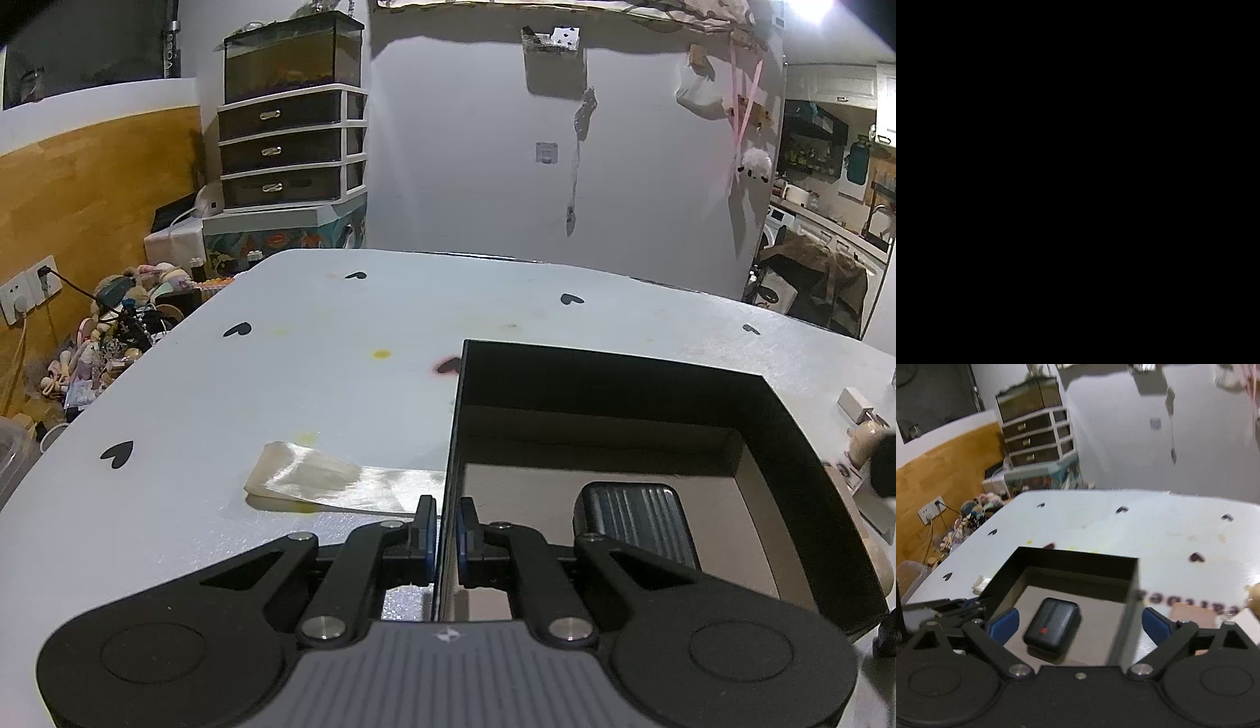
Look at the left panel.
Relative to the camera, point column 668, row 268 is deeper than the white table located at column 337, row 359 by six hundred sixty-three millimetres.
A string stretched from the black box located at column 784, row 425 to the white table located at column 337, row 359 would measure three hundred twenty-three millimetres.
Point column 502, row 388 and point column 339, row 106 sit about eight hundred thirty millimetres from each other.
